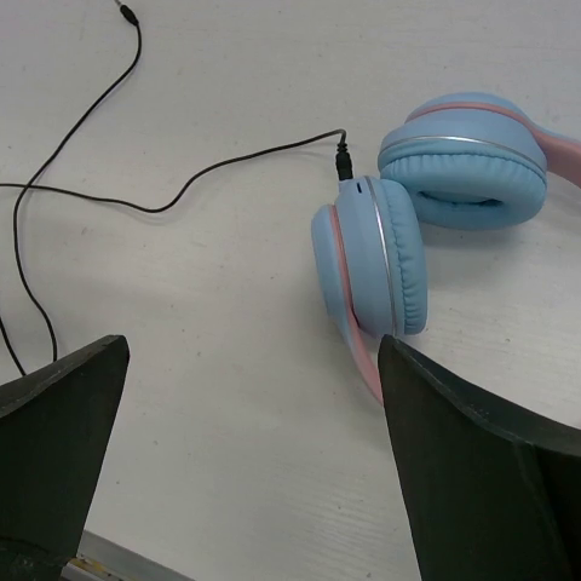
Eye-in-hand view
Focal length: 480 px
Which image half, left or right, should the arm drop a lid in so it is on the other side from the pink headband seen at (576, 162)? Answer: Left.
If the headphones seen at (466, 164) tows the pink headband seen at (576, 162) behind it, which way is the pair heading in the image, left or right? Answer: Left.
